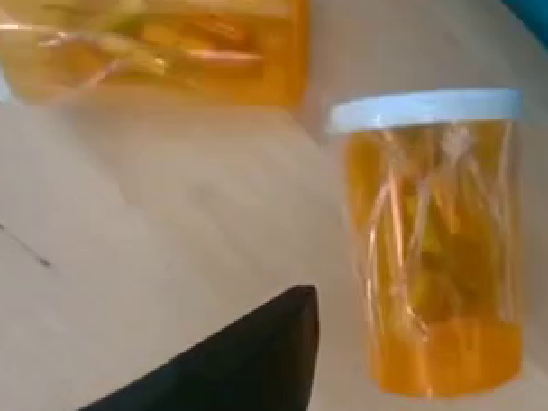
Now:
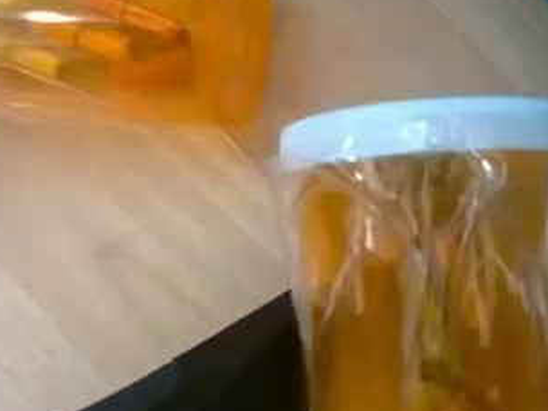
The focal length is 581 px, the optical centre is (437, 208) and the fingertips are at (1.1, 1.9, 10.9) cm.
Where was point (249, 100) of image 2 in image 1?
[300, 83]
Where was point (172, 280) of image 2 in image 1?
[249, 210]
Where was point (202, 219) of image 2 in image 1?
[269, 167]
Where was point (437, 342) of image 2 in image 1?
[434, 242]
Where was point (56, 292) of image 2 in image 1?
[169, 223]
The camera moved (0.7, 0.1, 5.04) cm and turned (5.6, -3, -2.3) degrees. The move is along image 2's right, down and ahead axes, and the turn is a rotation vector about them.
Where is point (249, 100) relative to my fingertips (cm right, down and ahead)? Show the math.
Match in image 1: (300, 83)
Lens distortion: small
Corrected for the turn = (300, 83) rotated by (-5.6, 3, 2.3) degrees = (338, 138)
Parallax in x = 338 − 249 = 89 px
Pixels from centre = 338 − 437 = -99 px
Depth = (focal length × move right − pixels from centre × move ahead) / parallax = (581 × 0.7 − (-99) × 5.04) / 89 = (406.7 − (-498.96)) / 89 = 905.66 / 89 = 10.2 cm
Right of the camera = (x − centre x) × depth / focal length = (249 − 437) × 10.2 / 581 = -3.3 cm
Down from the camera = (y − centre y) × depth / focal length = (100 − 208) × 10.2 / 581 = -1.9 cm
From the fingertips = (right, down, depth) − fingertips = (-3.3, -1.9, 10.2) − (1.1, 1.9, 10.9) = (-4.4, -3.8, -0.7) cm
Is that point where the fingertips would close? no
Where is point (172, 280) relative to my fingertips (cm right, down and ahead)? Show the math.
Match in image 1: (249, 210)
Lens distortion: small
Corrected for the turn = (249, 210) rotated by (-5.6, 3, 2.3) degrees = (280, 260)
Parallax in x = 280 − 172 = 108 px
Pixels from centre = 280 − 437 = -157 px
Depth = (focal length × move right − pixels from centre × move ahead) / parallax = (581 × 0.7 − (-157) × 5.04) / 108 = (406.7 − (-791.28)) / 108 = 1197.98 / 108 = 11.1 cm
Right of the camera = (x − centre x) × depth / focal length = (172 − 437) × 11.1 / 581 = -5.1 cm
Down from the camera = (y − centre y) × depth / focal length = (280 − 208) × 11.1 / 581 = 1.4 cm
From the fingertips = (right, down, depth) − fingertips = (-5.1, 1.4, 11.1) − (1.1, 1.9, 10.9) = (-6.2, -0.5, 0.2) cm
Is that point where the fingertips would close? no
